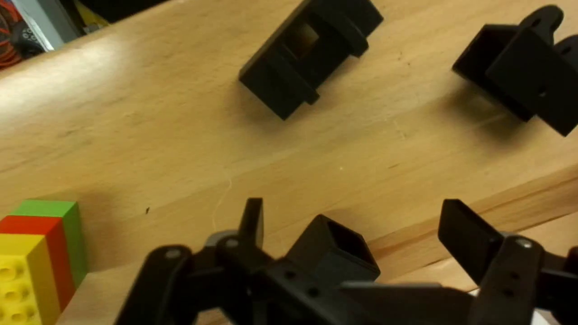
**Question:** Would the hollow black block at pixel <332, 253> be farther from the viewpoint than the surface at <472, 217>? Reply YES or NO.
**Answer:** YES

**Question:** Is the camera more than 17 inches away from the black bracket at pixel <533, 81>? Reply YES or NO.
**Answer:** NO

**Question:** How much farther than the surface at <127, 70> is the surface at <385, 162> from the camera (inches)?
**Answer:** 1.7 inches

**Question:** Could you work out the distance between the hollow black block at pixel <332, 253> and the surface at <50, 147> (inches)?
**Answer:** 7.5 inches

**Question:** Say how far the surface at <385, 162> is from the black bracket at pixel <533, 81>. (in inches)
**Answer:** 3.8 inches

